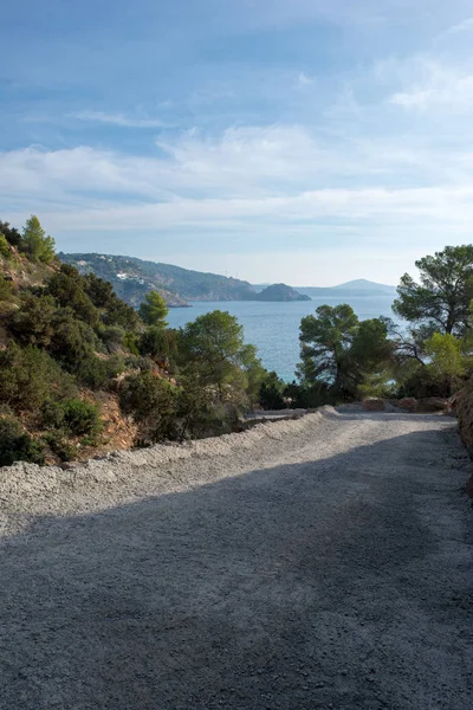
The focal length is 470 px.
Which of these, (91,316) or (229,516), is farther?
(91,316)

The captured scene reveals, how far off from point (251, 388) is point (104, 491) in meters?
23.9

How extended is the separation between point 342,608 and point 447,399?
2353 centimetres

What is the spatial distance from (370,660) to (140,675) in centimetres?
168

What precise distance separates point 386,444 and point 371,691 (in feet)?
34.2

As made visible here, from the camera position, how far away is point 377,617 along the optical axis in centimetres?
409

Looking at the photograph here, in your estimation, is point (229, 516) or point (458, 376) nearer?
point (229, 516)

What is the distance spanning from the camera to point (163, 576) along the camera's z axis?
15.5ft

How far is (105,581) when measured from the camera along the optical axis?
4609 mm

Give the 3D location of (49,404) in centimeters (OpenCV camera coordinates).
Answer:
(-507, 133, 1277)

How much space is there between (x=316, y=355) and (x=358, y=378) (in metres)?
3.68

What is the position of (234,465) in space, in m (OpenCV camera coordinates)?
(-0.04, 2.34, 9.99)

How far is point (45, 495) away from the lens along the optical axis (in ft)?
23.3

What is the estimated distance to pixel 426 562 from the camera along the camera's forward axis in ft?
17.4

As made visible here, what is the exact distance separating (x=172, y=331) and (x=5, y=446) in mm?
18870

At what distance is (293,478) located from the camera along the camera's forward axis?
8.87 m

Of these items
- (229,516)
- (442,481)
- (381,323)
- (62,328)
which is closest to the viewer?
(229,516)

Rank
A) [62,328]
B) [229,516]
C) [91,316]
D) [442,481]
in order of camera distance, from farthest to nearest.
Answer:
1. [91,316]
2. [62,328]
3. [442,481]
4. [229,516]

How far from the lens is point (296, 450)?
39.5ft

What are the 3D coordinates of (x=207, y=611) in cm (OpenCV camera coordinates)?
(-25, 223, 412)

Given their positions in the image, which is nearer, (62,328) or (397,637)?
(397,637)

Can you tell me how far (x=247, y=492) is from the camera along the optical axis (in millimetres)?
7805

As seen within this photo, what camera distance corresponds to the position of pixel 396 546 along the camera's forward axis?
5.78 meters
